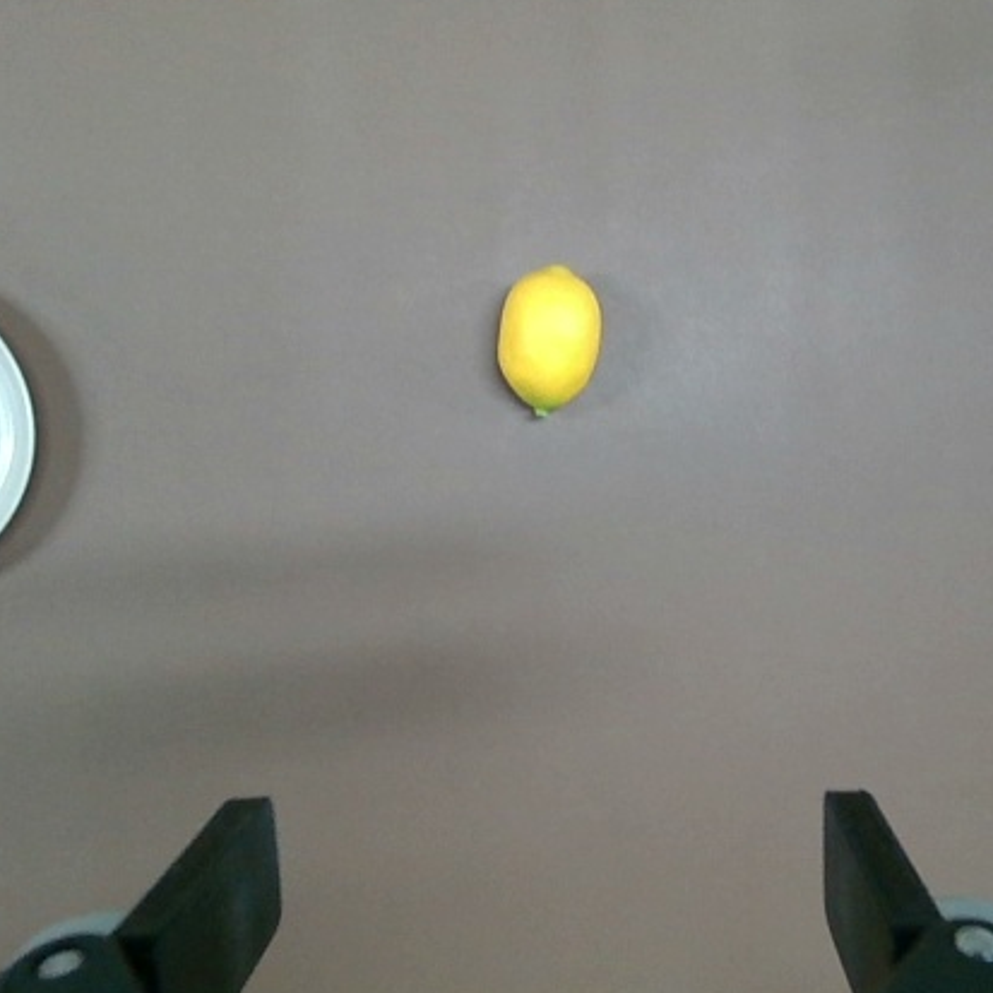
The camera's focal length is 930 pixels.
Need the yellow lemon @ (x=551, y=318)'s length. Use inches.
3.4
check: width of the yellow lemon @ (x=551, y=318) < 0.98 inches?
no
the depth at the yellow lemon @ (x=551, y=318) (inches)?
21.7
